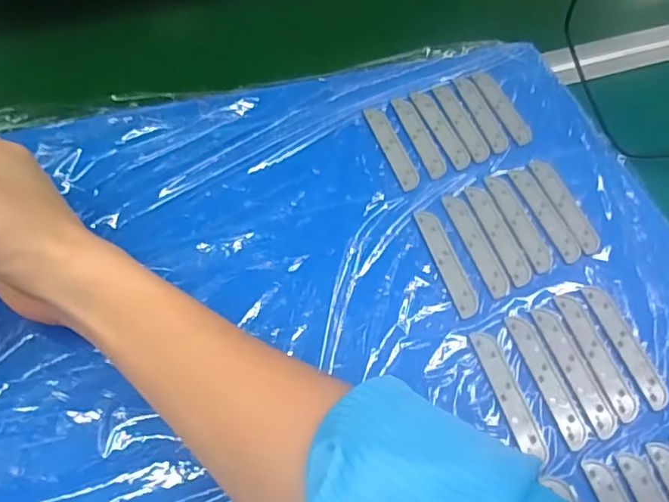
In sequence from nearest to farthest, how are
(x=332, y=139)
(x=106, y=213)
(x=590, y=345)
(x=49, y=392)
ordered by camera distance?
(x=49, y=392)
(x=590, y=345)
(x=106, y=213)
(x=332, y=139)

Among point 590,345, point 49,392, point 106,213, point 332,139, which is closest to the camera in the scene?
point 49,392

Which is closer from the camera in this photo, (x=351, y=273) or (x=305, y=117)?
(x=351, y=273)

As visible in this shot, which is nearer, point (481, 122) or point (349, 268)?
point (349, 268)

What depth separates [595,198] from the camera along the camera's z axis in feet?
1.250

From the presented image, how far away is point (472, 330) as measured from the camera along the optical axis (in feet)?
1.072

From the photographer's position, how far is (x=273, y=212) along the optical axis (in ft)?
1.202

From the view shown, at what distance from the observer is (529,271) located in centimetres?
35.0

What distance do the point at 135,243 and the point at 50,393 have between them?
99mm

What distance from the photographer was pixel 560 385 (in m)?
0.310

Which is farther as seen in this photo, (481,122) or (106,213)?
(481,122)

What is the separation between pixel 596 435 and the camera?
295 millimetres

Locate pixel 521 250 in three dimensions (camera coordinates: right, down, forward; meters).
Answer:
(0.119, 0.000, 0.358)

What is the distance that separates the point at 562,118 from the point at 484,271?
6.33 inches

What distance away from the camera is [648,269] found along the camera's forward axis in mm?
353

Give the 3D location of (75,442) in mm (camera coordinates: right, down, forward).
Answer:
(-132, 98, 285)

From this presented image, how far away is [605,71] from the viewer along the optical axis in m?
0.467

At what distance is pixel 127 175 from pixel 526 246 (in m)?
0.265

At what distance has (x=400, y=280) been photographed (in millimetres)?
342

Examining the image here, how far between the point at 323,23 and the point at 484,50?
66.6 cm

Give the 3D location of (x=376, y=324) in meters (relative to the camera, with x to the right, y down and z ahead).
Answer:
(0.025, 0.043, 0.325)

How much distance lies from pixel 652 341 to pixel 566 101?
20.3cm

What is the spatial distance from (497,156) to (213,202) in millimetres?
201
